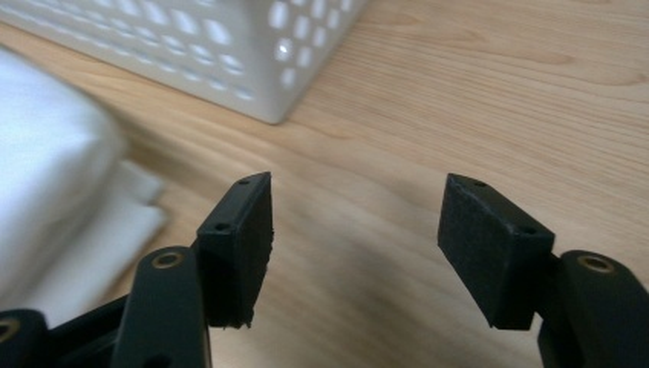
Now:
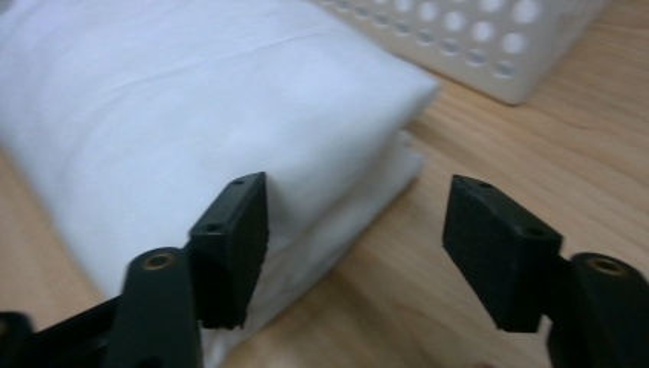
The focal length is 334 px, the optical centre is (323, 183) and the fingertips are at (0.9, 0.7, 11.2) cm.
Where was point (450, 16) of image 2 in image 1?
[167, 40]
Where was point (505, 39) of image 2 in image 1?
[223, 61]
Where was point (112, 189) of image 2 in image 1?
out of view
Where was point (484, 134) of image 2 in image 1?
[244, 162]
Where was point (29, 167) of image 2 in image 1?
out of view
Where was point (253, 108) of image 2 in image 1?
out of view
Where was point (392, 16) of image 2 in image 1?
[124, 42]
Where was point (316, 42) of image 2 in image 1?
out of view
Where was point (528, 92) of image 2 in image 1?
[289, 107]
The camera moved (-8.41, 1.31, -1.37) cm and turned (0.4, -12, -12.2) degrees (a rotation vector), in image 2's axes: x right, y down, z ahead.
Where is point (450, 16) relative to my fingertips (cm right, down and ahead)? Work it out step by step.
Same point in image 1: (167, 40)
Lens distortion: small
Without the rotation = (167, 40) rotated by (-0.4, 12, 12.2) degrees = (276, 31)
Parallax in x = 276 - 450 = -174 px
Pixels from centre = 276 - 323 = -47 px
Depth = (focal length * move right - pixels from centre * move ahead) / parallax = (334 * (-8.41) - (-47) * (-1.37)) / (-174) = (-2808.94 - 64.39) / (-174) = -2873.33 / (-174) = 16.5 cm
Right of the camera = (x - centre x) * depth / focal length = (450 - 323) * 16.5 / 334 = 6.3 cm
Down from the camera = (y - centre y) * depth / focal length = (16 - 183) * 16.5 / 334 = -8.2 cm
From the fingertips = (right, down, depth) - fingertips = (6.3, -8.2, 16.5) - (0.9, 0.7, 11.2) = (5.4, -8.9, 5.3) cm
Is that point where the fingertips would close? no
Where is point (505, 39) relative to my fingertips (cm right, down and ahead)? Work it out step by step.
Same point in image 1: (223, 61)
Lens distortion: small
Without the rotation = (223, 61) rotated by (-0.4, 12, 12.2) degrees = (322, 57)
Parallax in x = 322 - 505 = -183 px
Pixels from centre = 322 - 323 = -1 px
Depth = (focal length * move right - pixels from centre * move ahead) / parallax = (334 * (-8.41) - (-1) * (-1.37)) / (-183) = (-2808.94 - 1.37) / (-183) = -2810.31 / (-183) = 15.4 cm
Right of the camera = (x - centre x) * depth / focal length = (505 - 323) * 15.4 / 334 = 8.4 cm
Down from the camera = (y - centre y) * depth / focal length = (39 - 183) * 15.4 / 334 = -6.6 cm
From the fingertips = (right, down, depth) - fingertips = (8.4, -6.6, 15.4) - (0.9, 0.7, 11.2) = (7.5, -7.3, 4.2) cm
Is that point where the fingertips would close? no
